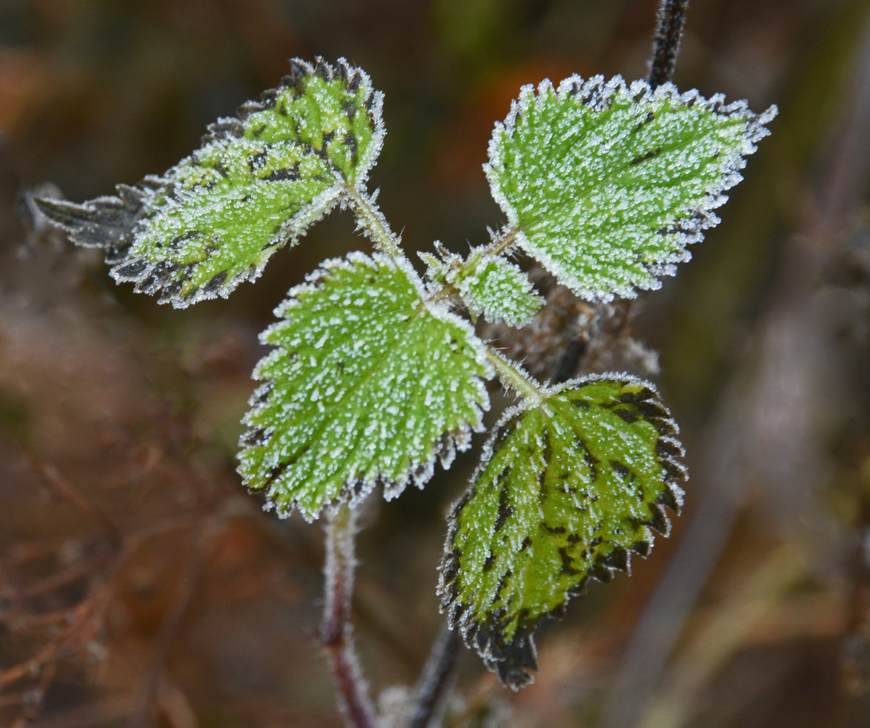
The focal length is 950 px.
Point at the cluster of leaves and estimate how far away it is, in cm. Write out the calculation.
Location: (411, 336)
Endpoints: (186, 158), (682, 472)
Size in pixels = √((682 - 186)² + (472 - 158)²) = 587 px
Physical size ≈ 7.0 cm
Depth = focal length · physical size / size in pixels = 950 · 7.0 / 587 = 11.3 cm
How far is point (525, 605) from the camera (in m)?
0.115
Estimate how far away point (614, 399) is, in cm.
11.3
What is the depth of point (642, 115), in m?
0.111
